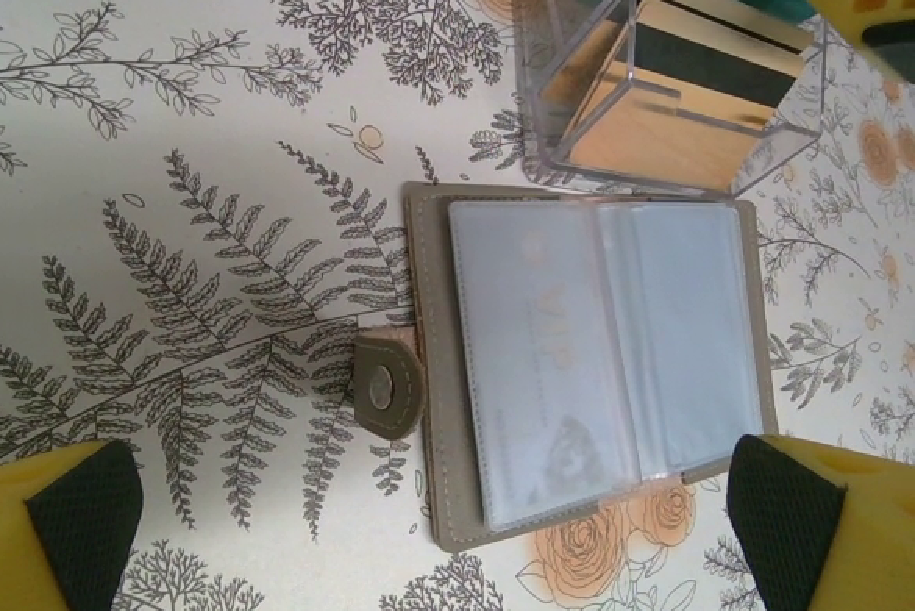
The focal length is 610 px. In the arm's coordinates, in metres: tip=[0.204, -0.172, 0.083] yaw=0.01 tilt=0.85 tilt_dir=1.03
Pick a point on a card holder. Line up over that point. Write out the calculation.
Card holder: at (603, 355)
Where the gripper would land: (289, 440)
Offset right in the picture ≈ 0.100 m
Offset up in the picture ≈ 0.023 m
Picture right, in the arm's axes = (cos(yaw), sin(yaw)) = (cos(0.01), sin(0.01)) = (1.000, 0.010)
Picture up, in the arm's axes = (-sin(yaw), cos(yaw)) = (-0.010, 1.000)
Move = offset right · picture right + offset up · picture up = 0.100 · (1.000, 0.010) + 0.023 · (-0.010, 1.000) = (0.100, 0.024) m
Goal = tip + move = (0.204, -0.172) + (0.100, 0.024) = (0.304, -0.148) m
Length of the move = √(0.100² + 0.024²) = 0.103 m
Lined up before the move (within 0.02 m)? 0.103 ≥ 0.02, so no
